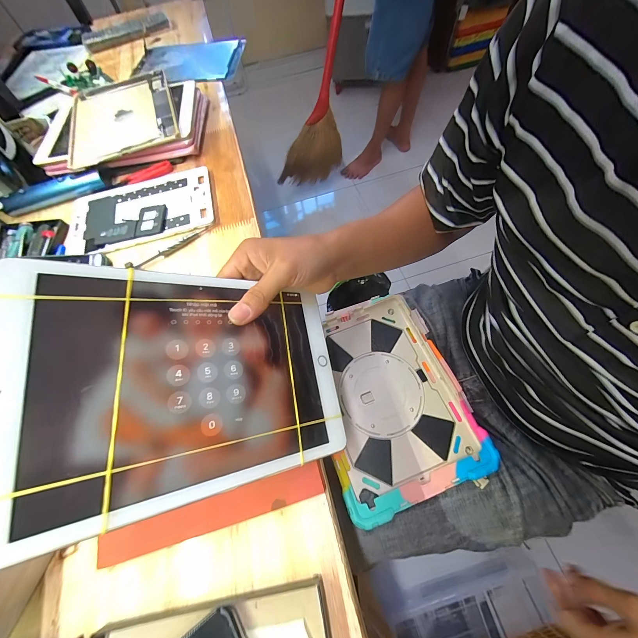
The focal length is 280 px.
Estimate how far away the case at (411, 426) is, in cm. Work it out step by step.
Endpoints: (355, 304), (429, 498)
True size ≈ 28.1 cm
Size in pixels = √((429 - 355)² + (498 - 304)²) = 208 px
Distance from the camera = focal length · true size / size in pixels = 280 · 28.1 / 208 = 37.8 cm
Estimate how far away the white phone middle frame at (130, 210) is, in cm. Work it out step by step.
Endpoints: (68, 232), (212, 195)
True size ≈ 22.1 cm
Size in pixels = √((212 - 68)² + (232 - 195)²) = 149 px
Distance from the camera = focal length · true size / size in pixels = 280 · 22.1 / 149 = 41.5 cm
